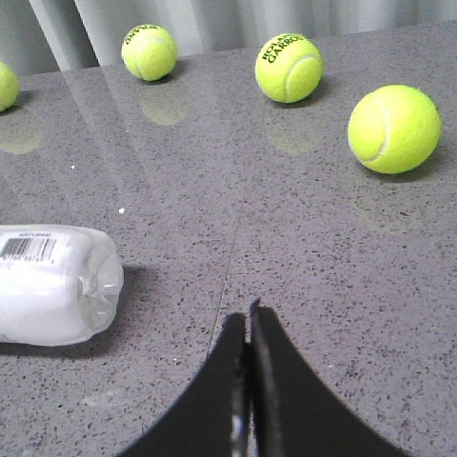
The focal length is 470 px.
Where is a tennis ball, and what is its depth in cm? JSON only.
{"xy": [288, 67], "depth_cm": 45.1}
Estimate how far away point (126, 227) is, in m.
0.385
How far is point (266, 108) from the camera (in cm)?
49.5
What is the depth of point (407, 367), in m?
0.249
